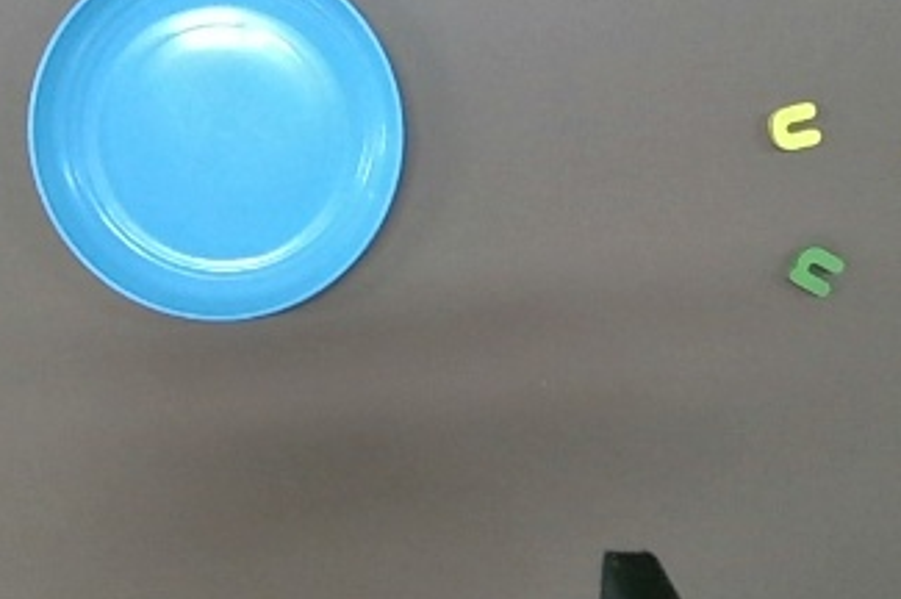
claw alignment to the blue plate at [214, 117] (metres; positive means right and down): (-0.066, -0.054)
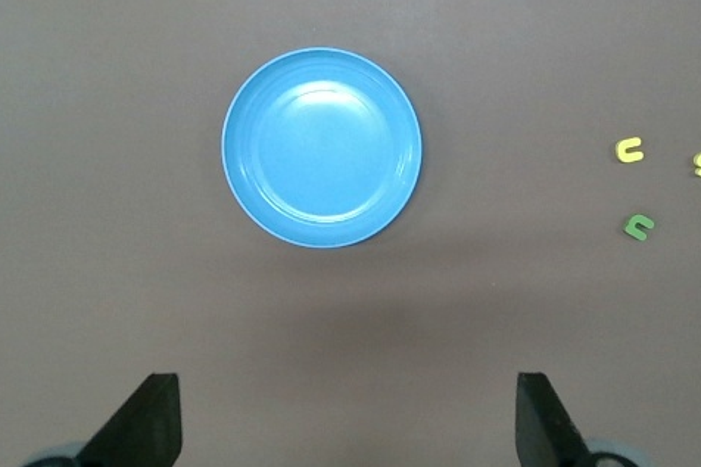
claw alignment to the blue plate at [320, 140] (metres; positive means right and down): (-0.057, -0.055)
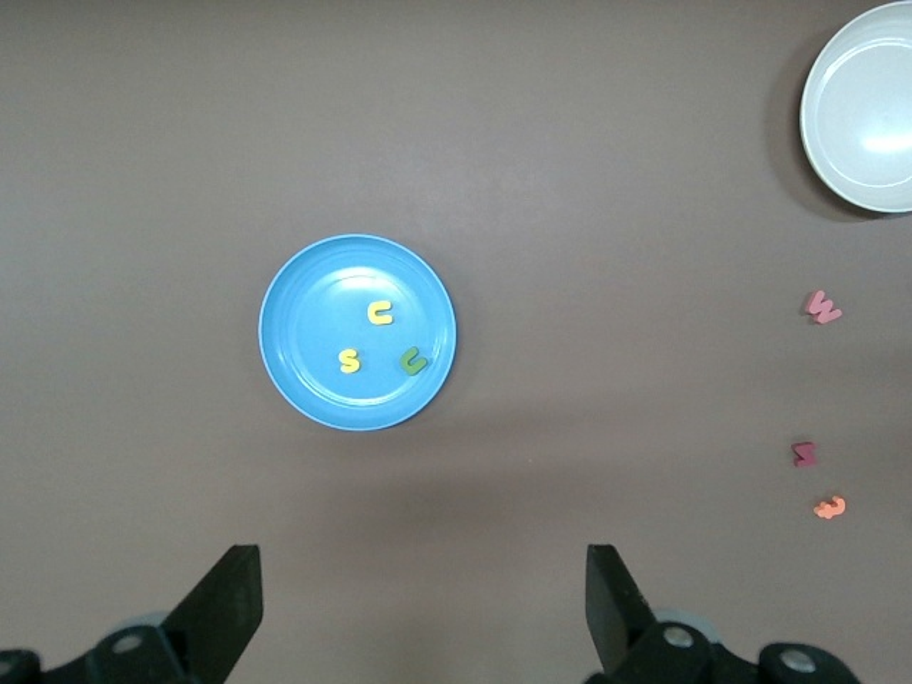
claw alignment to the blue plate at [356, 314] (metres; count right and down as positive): (-0.097, -0.061)
